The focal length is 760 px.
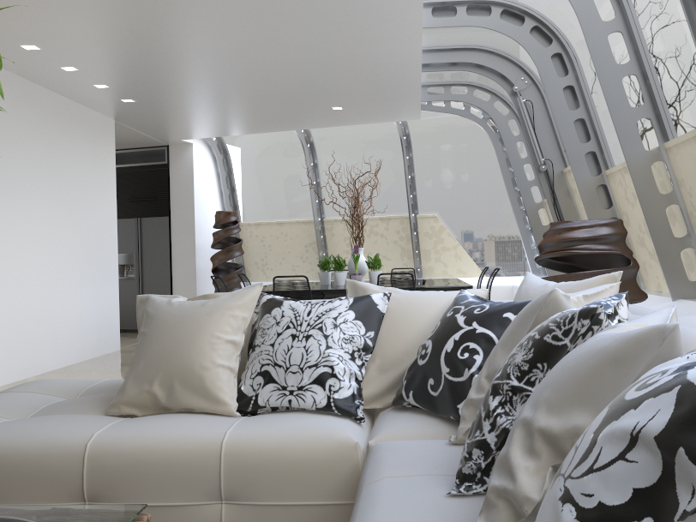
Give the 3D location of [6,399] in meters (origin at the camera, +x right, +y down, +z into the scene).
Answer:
(-1.45, 0.59, 3.27)

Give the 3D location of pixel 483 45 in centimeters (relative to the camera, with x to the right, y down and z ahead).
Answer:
(140, -223, 780)

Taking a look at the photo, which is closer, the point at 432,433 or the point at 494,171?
the point at 432,433

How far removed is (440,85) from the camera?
9.57 m

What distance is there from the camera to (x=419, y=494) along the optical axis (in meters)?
1.80

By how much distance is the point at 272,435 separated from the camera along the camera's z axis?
254cm

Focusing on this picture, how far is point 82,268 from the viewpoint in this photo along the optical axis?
28.4 feet

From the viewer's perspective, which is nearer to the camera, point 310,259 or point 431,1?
point 431,1

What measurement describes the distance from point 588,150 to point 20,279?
5.35 meters

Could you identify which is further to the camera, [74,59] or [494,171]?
[494,171]

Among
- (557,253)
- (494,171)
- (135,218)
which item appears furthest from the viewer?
(135,218)

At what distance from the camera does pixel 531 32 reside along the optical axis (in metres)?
6.52

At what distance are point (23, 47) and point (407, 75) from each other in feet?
11.6

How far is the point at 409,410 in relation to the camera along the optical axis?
2.77 metres

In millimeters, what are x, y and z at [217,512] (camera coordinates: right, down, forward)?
(-424, 815, 2488)

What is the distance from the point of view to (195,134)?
10.8m

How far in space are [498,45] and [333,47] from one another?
201 cm

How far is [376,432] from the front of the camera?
256 cm

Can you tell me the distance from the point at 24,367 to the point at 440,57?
518 centimetres

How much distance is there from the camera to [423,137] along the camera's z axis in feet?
37.3

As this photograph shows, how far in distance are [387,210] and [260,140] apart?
7.63ft

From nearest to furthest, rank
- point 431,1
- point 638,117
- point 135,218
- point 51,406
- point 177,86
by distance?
point 51,406, point 638,117, point 431,1, point 177,86, point 135,218

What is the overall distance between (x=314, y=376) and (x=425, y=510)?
1.14 meters
